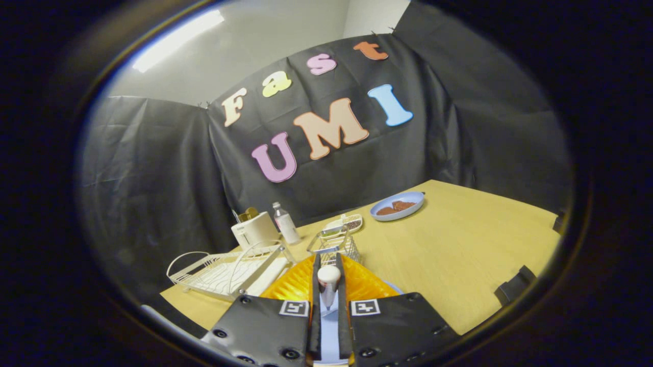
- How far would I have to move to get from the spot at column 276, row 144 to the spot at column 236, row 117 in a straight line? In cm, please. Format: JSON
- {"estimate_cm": 49.8}
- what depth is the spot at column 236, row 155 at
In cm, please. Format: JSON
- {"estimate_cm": 109.7}
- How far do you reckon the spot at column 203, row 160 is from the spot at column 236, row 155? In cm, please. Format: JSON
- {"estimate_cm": 30.2}
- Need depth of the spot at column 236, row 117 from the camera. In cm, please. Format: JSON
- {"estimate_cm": 104.8}
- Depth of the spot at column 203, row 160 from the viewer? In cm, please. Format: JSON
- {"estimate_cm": 101.6}
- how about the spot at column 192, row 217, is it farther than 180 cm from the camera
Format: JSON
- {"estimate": false}
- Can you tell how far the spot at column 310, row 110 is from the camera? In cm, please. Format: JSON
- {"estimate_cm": 92.3}
